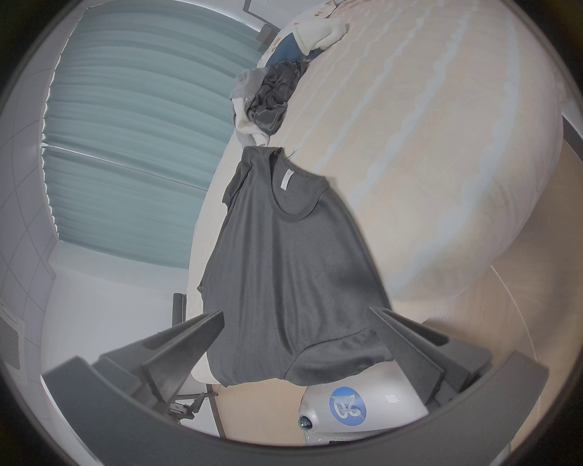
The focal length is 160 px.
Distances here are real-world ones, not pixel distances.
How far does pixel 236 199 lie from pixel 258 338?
1.128 ft

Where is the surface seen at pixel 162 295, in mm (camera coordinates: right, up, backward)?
(-2001, -970, -1916)

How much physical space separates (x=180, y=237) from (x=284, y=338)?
232.2 centimetres

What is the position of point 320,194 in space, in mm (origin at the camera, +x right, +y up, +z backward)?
(31, 43, -167)

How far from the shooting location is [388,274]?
0.10 meters

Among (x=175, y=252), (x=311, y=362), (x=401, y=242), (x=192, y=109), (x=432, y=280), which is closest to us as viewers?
(x=432, y=280)

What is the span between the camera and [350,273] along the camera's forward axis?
124mm

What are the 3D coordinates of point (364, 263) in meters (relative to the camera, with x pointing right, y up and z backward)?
(0.058, -0.024, -0.117)

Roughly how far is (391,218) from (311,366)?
0.16 metres

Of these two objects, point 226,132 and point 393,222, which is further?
point 226,132

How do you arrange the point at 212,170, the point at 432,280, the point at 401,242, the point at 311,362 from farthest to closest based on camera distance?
1. the point at 212,170
2. the point at 311,362
3. the point at 401,242
4. the point at 432,280

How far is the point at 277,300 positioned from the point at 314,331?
64 millimetres

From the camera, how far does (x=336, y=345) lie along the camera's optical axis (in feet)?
0.38

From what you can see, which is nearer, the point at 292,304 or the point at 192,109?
the point at 292,304

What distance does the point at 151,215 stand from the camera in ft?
5.05

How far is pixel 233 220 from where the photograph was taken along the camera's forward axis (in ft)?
1.30

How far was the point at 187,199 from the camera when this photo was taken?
62.98 inches

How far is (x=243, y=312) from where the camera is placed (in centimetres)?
26.3

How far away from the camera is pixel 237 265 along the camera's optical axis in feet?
1.04

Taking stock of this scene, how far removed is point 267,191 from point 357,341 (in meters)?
0.26

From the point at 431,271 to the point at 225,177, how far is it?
81.6 centimetres

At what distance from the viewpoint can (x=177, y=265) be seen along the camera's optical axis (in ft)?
7.37
